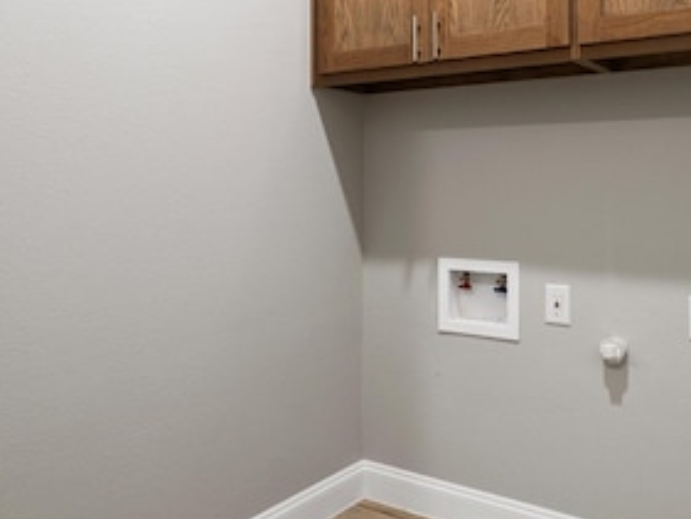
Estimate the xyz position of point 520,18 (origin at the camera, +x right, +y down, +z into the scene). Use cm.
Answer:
(46, -65, 186)

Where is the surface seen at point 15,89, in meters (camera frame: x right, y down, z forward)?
(-0.72, -0.37, 1.48)

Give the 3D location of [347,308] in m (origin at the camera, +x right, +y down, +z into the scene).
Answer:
(0.00, 0.16, 2.54)

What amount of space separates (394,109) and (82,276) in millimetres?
1269

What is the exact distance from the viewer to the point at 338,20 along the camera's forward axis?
7.22ft

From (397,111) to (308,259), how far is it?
24.0 inches

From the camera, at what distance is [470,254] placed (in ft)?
7.76

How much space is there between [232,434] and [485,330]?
86 cm

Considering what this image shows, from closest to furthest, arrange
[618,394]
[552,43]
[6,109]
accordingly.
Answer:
[6,109], [552,43], [618,394]

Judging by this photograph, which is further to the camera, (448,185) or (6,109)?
(448,185)

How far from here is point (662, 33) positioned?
1.69 meters

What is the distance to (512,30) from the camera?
1.88 meters

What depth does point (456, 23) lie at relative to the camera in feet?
6.47

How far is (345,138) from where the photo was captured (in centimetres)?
247

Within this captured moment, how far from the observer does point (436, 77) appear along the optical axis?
6.94 ft

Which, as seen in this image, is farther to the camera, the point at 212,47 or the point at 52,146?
the point at 212,47

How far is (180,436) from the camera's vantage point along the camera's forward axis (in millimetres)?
1959

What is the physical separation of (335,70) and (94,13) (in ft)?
2.71

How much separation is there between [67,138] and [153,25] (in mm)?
389

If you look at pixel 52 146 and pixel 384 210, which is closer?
pixel 52 146

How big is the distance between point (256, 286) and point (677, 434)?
124 centimetres

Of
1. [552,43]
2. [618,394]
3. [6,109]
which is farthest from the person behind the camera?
[618,394]

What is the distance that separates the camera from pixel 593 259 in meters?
2.15
